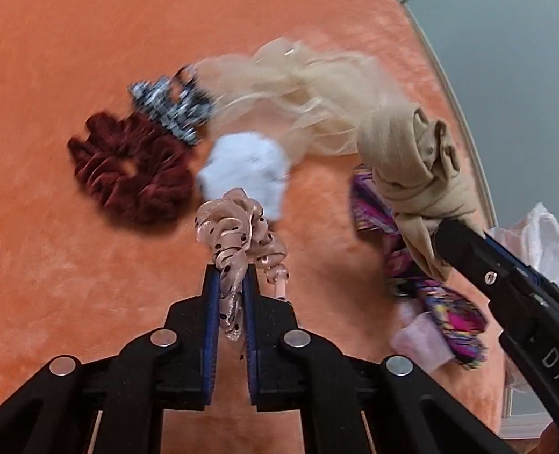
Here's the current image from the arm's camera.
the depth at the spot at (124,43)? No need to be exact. 10 inches
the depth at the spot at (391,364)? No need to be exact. 3 inches
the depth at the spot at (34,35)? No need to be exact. 8 inches
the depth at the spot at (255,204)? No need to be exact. 5 inches
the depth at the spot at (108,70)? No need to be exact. 9 inches
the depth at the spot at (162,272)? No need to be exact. 8 inches
